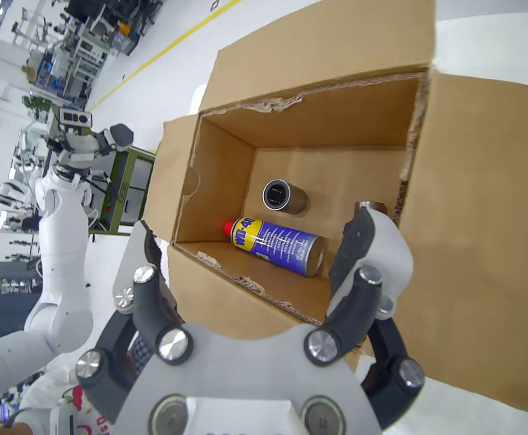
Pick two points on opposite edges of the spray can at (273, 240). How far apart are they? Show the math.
True span ~ 6.1 cm
Endpoints: (268, 261), (277, 225)
Span in pixels = sqrt((277 - 268)**2 + (261 - 225)**2) = 37 px
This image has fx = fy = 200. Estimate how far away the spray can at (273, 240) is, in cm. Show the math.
Depth = focal length * true span / span in pixels = 200 * 6.1 / 37 = 33.0 cm
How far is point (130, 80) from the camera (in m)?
3.049
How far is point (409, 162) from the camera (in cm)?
14.5
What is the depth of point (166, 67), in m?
2.294
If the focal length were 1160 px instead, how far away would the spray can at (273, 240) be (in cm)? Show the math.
Depth = focal length * true span / span in pixels = 1160 * 6.1 / 37 = 191.2 cm
